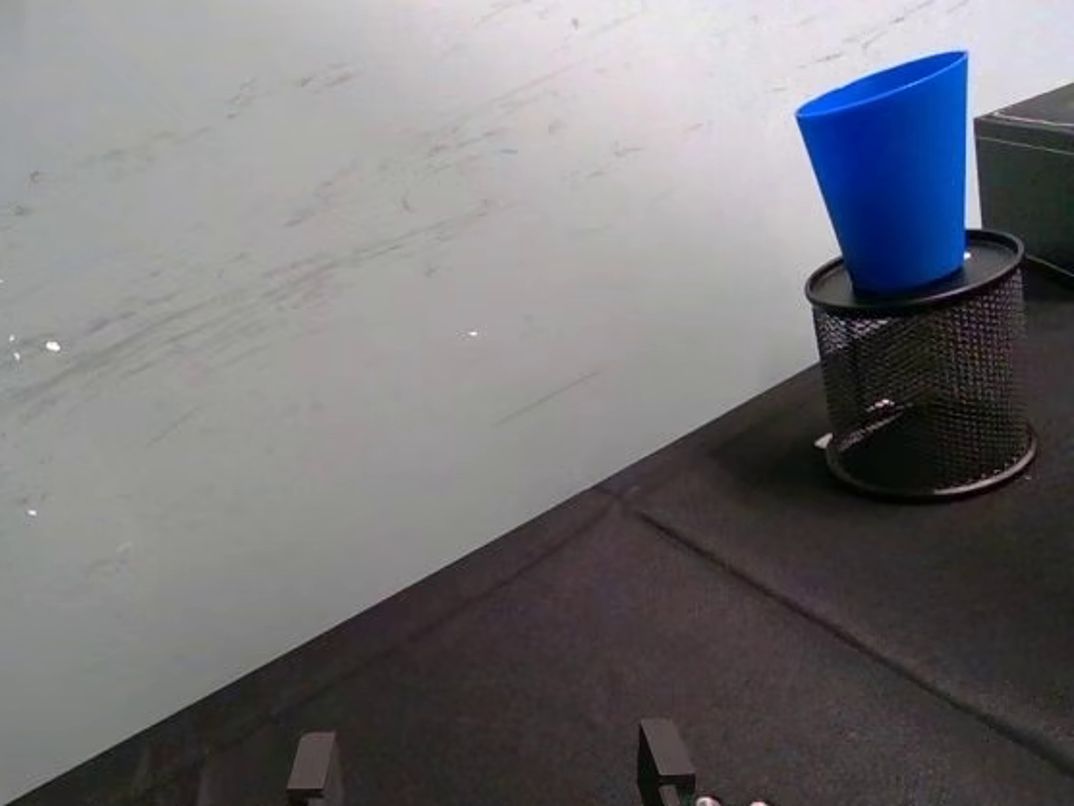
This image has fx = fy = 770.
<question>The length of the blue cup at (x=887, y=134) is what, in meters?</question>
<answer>roughly 0.095 meters</answer>
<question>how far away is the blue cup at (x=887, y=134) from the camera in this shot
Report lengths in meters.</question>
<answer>roughly 0.290 meters</answer>
